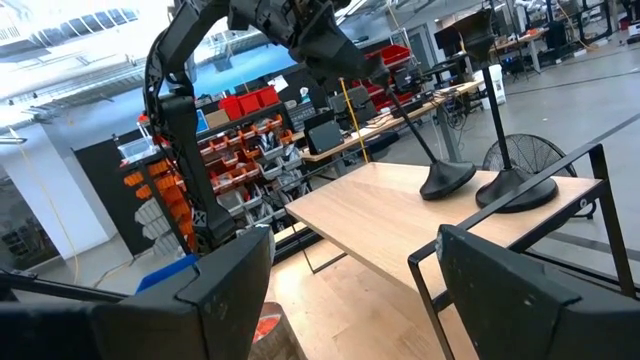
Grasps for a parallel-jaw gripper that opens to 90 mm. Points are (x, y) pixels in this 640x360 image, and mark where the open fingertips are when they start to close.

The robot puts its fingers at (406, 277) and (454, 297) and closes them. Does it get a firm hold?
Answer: Yes

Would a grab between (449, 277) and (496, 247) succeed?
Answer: No

